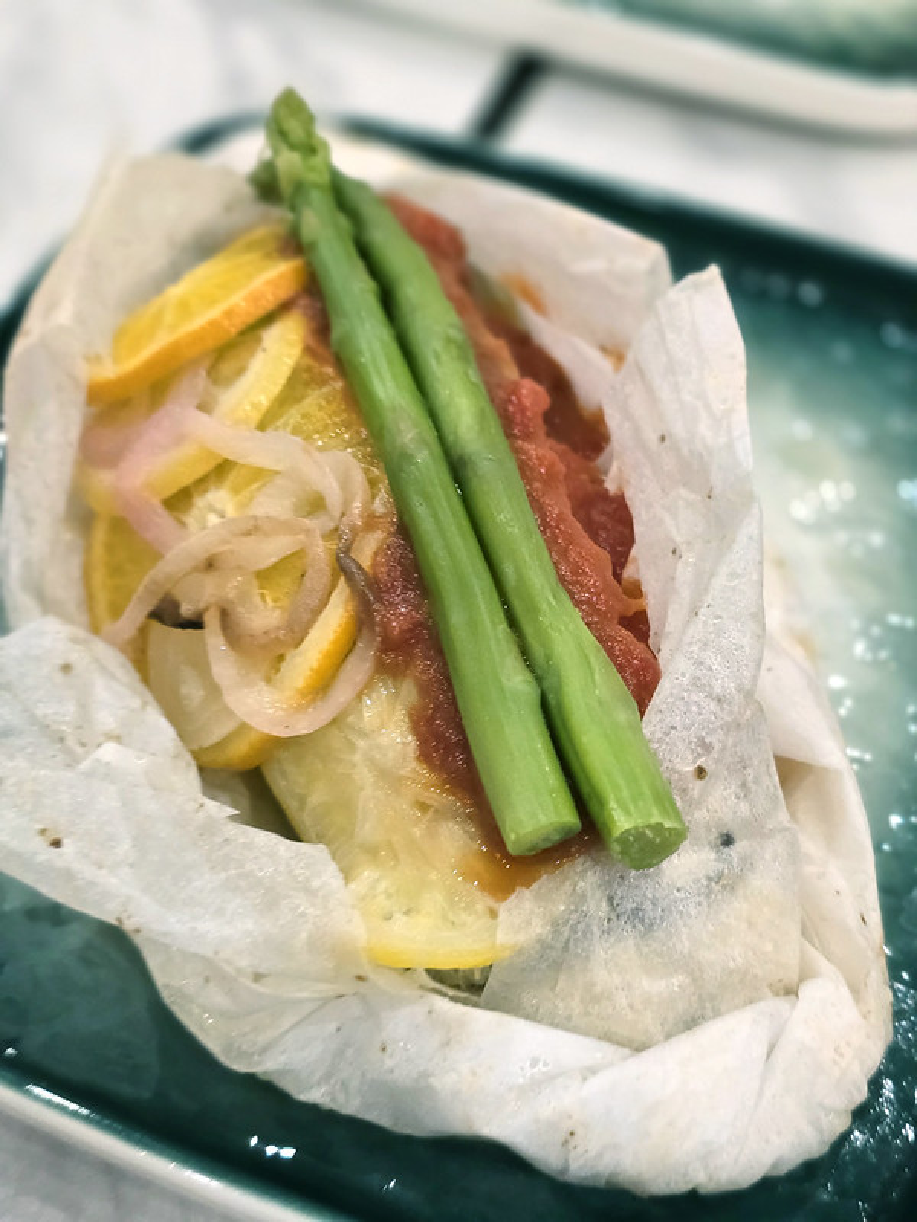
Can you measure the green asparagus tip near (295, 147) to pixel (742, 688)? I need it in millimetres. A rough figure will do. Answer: Around 146 mm.
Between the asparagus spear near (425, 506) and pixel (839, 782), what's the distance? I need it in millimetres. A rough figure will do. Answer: Around 87 mm.
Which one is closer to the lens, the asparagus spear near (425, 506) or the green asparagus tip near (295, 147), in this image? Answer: The asparagus spear.
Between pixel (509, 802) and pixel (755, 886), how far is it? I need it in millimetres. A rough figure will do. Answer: Around 44 mm.
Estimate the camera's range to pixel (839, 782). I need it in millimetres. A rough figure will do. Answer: Around 258 mm.
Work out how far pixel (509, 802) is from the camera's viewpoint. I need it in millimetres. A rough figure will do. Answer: Around 232 mm.
